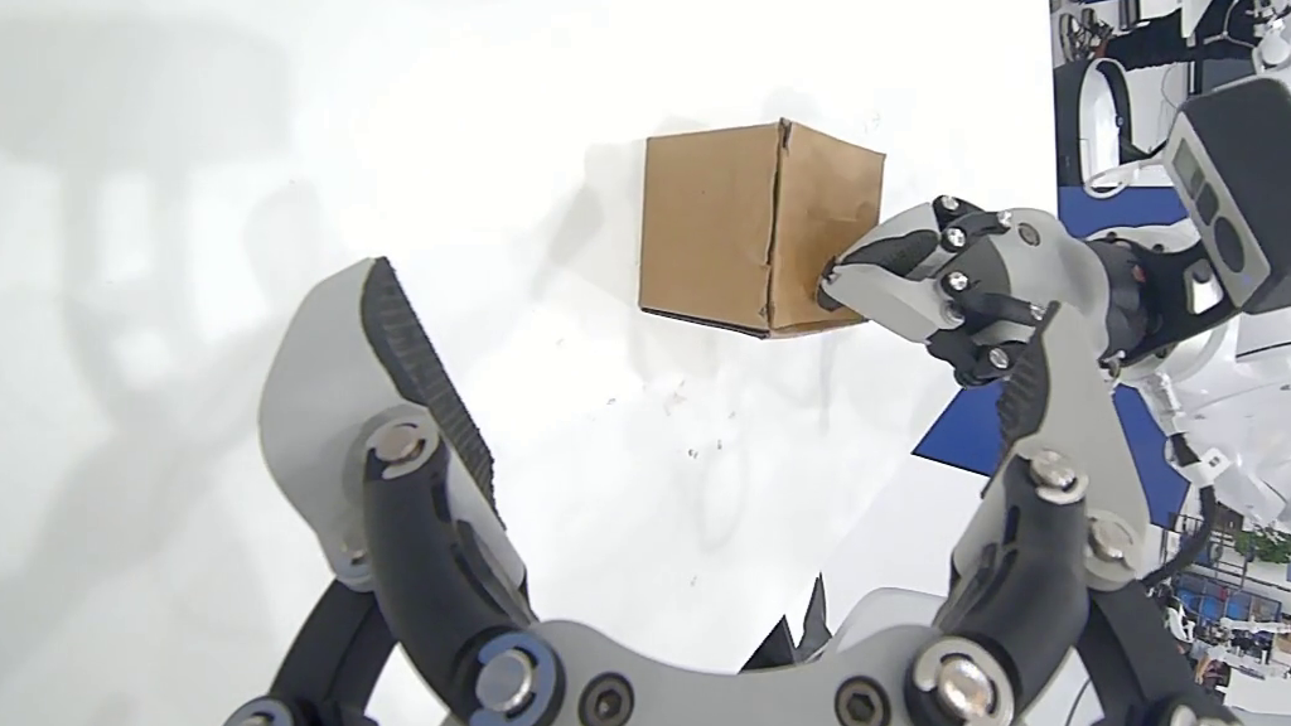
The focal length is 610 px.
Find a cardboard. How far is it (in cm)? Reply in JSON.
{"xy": [744, 212], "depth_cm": 24.3}
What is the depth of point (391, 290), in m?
0.097
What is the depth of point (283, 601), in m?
0.190
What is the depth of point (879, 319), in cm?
24.2
